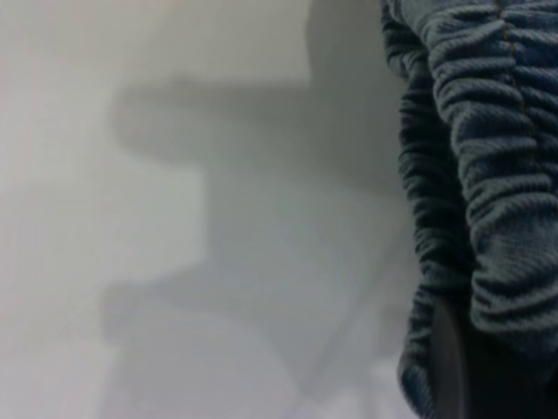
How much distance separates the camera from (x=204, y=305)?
0.21 m

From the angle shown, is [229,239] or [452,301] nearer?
[452,301]

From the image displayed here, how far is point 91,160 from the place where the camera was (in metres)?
0.20

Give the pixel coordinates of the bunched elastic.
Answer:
(487, 192)

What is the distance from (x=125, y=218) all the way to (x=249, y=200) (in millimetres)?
47

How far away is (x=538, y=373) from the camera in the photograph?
0.09 meters

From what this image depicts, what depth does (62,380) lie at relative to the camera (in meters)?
0.20

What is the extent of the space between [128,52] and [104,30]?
0.01m

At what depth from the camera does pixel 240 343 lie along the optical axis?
0.21 m

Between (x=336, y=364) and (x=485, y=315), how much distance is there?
0.385 ft

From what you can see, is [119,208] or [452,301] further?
[119,208]

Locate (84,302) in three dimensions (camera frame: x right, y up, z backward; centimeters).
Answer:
(-7.5, -3.2, -20.2)

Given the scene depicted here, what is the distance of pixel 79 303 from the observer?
0.20 m

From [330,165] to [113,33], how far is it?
0.09m

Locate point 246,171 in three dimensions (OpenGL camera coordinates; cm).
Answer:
(-1.5, 1.7, -20.4)

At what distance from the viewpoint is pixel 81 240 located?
0.654 ft

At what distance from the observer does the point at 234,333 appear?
0.693 feet
